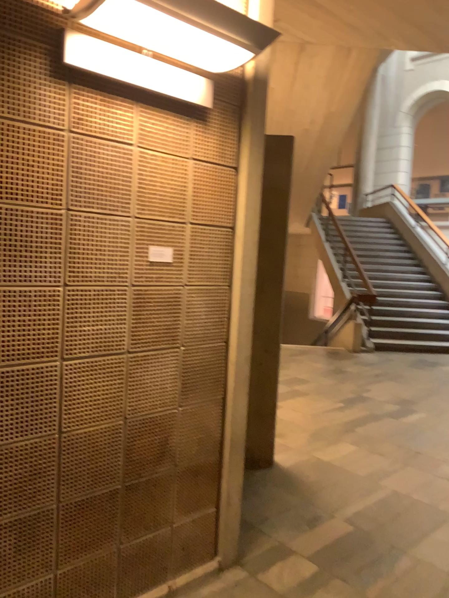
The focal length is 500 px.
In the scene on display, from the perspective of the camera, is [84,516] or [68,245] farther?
[84,516]

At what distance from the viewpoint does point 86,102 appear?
1.65 meters

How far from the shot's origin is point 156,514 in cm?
203

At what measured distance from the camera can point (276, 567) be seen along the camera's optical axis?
2.35 metres

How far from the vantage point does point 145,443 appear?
195cm

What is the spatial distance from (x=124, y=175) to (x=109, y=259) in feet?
1.00

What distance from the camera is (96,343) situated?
1.76 meters

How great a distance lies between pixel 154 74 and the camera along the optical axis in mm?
1746

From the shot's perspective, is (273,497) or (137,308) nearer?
(137,308)

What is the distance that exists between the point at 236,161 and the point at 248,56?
19.0 inches

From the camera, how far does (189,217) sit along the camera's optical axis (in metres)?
1.98

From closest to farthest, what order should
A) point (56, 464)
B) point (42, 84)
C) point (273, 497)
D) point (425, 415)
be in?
point (42, 84) < point (56, 464) < point (273, 497) < point (425, 415)

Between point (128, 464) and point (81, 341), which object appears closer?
point (81, 341)

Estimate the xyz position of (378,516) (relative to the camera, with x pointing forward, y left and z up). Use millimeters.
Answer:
(2875, -888, -1269)

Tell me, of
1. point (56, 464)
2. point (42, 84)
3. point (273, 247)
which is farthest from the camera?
point (273, 247)

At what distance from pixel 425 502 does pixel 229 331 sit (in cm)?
190

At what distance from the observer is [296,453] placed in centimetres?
373

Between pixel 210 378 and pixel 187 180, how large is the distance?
0.85 metres

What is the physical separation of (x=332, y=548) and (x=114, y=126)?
2234mm

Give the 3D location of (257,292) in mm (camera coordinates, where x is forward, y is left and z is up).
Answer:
(3256, -208, 34)

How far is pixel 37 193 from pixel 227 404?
1.20m

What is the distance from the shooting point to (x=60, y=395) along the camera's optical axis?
5.54 feet

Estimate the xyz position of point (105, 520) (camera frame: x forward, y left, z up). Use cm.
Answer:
(187, 45, -84)
